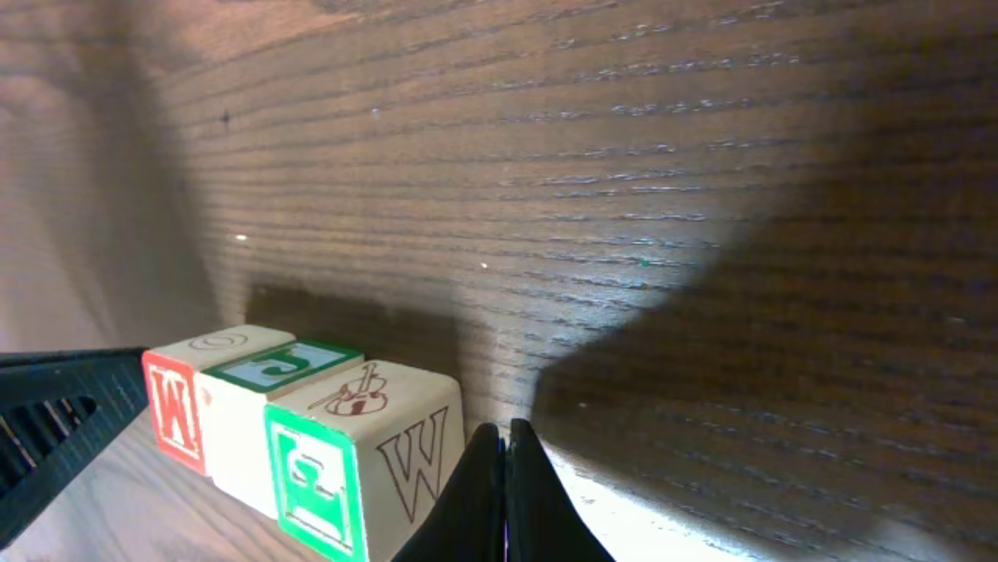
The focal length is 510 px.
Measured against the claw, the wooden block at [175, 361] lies left.
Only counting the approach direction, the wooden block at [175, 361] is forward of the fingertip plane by 0.03 m.
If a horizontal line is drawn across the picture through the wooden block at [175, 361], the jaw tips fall below it.
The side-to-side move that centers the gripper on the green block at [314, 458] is 0.03 m to the left.
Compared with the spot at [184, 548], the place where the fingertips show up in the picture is higher.
